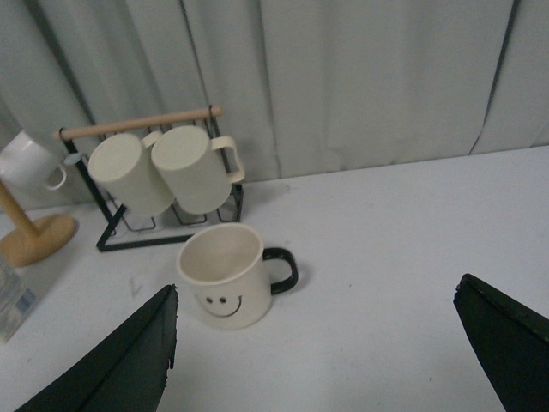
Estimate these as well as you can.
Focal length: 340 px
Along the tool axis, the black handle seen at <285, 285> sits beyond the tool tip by 22.5 centimetres.
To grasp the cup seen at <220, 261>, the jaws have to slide left.
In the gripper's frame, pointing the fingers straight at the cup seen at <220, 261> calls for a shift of 7.6 centimetres to the left and 19.6 centimetres down.
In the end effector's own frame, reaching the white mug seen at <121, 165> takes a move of 19.7 centimetres to the left, 9.1 centimetres down and 31.2 centimetres forward.
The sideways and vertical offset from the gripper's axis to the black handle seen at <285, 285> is 0.3 centimetres to the right and 20.5 centimetres down.
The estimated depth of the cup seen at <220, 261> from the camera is 42.1 centimetres.
